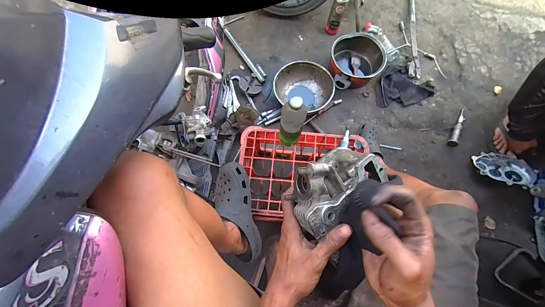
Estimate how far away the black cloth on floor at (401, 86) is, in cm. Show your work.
Opposite edges: (375, 91), (435, 91)
True size ≈ 28.3 cm
Apparent size = 435 − 375 = 60 px
Focal length ≈ 240 px
Distance from the camera = focal length × true size ÷ apparent size = 240 × 28.3 ÷ 60 = 113.2 cm
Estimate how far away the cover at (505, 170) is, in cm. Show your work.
Opposite edges: (471, 157), (537, 179)
True size ≈ 28.0 cm
Apparent size = √((537 − 471)² + (179 − 157)²) = 70 px
Distance from the camera = focal length × true size ÷ apparent size = 240 × 28.0 ÷ 70 = 96.0 cm
